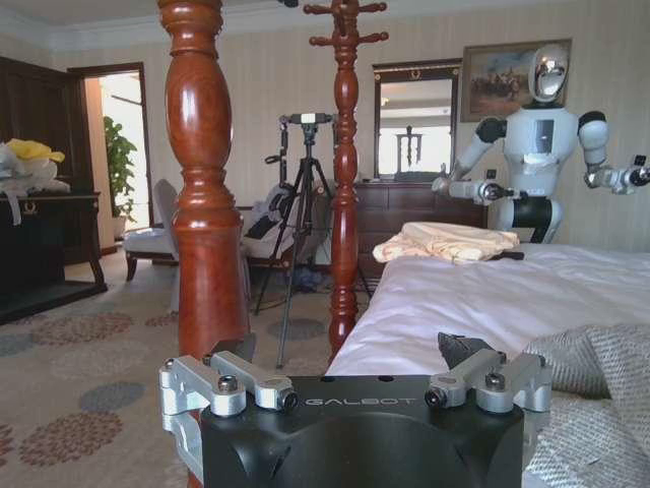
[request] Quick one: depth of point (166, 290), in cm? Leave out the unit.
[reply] 325
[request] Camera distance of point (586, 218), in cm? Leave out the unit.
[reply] 330
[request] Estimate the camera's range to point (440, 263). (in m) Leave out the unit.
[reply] 1.26
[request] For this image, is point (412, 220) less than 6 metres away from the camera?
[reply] yes
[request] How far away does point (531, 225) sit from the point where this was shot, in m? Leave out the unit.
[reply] 1.88
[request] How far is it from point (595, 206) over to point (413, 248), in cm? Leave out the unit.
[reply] 268
